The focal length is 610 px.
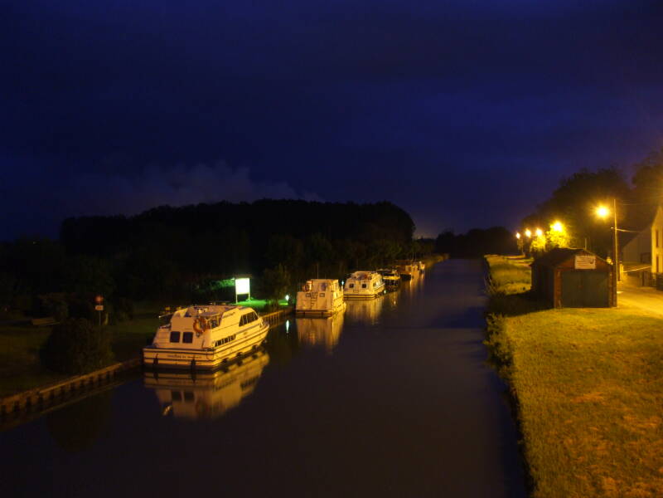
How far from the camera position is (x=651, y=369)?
18.6 metres

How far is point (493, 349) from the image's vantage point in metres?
26.9

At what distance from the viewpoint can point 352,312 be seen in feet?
154

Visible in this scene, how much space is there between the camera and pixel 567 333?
84.2 ft

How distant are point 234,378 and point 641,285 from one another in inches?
1315

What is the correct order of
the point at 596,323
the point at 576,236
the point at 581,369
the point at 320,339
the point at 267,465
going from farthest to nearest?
the point at 576,236, the point at 320,339, the point at 596,323, the point at 581,369, the point at 267,465

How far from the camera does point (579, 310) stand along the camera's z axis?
32.2 meters

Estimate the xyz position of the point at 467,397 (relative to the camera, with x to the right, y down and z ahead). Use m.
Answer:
(4.69, 5.15, 21.02)

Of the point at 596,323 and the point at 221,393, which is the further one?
the point at 596,323

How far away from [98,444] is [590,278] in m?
26.0

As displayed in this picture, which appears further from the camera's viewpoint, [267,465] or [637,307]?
[637,307]

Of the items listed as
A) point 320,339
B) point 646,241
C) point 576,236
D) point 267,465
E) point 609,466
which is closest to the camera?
point 609,466

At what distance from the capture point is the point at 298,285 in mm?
50812

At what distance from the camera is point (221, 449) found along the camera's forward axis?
16578 mm

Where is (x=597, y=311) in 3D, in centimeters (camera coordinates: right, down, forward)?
(1356, 318, 3092)

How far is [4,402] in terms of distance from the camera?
60.7ft

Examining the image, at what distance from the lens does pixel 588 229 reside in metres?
72.9

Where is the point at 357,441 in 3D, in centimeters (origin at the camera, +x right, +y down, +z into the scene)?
(72, 527, 1669)

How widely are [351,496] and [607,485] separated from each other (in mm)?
5184

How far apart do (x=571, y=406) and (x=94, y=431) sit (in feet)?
45.2

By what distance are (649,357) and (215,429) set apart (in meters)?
14.1

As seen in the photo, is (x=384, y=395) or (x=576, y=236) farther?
(x=576, y=236)

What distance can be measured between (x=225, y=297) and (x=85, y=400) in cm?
2295
